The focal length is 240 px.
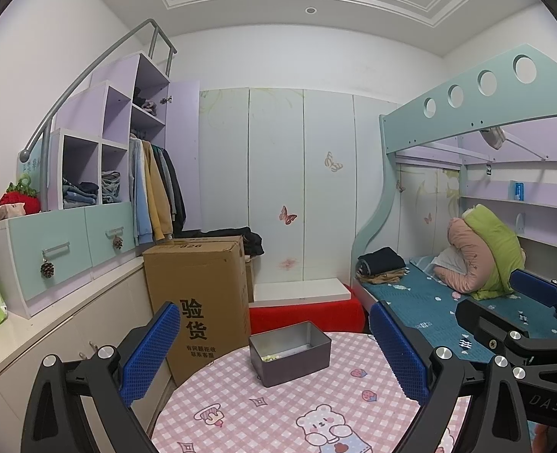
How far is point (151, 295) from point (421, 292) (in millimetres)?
1559

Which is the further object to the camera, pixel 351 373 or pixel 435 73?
pixel 435 73

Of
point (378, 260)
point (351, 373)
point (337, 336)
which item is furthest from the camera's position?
point (378, 260)

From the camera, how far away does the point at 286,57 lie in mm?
1546

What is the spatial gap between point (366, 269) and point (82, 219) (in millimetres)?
1620

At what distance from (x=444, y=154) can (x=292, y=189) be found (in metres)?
1.417

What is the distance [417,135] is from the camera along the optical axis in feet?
3.908

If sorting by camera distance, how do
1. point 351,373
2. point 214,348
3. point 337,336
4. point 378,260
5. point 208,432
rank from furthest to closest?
point 378,260 > point 214,348 > point 337,336 > point 351,373 > point 208,432

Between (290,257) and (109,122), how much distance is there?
1528 mm

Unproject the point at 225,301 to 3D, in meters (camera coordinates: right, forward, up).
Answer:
(-0.233, 0.990, -0.330)

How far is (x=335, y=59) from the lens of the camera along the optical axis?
1571mm

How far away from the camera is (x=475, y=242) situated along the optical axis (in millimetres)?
1136

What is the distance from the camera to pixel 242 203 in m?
1.670

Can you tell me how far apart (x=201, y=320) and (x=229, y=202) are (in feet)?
2.943

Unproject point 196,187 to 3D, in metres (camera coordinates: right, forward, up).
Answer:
(-0.568, 1.568, 0.277)

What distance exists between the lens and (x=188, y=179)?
154.4 cm

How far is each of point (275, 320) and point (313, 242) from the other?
0.642 m

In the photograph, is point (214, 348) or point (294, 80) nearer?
point (214, 348)

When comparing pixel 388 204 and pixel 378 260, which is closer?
pixel 378 260

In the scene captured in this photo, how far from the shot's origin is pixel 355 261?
5.687ft

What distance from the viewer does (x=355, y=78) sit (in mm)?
1602

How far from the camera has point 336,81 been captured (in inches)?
62.95

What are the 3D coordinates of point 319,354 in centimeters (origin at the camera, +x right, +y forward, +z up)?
(7.9, 39.9, -24.2)
